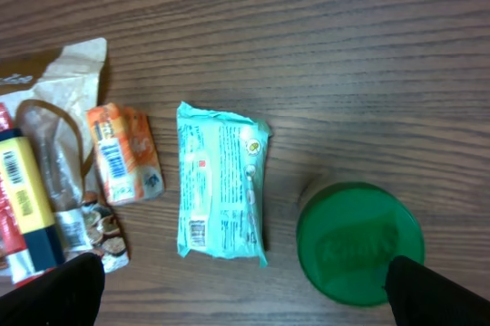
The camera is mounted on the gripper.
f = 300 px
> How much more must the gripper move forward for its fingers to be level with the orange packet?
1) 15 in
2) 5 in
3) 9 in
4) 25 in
2) 5 in
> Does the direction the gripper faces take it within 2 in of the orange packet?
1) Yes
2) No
2) No
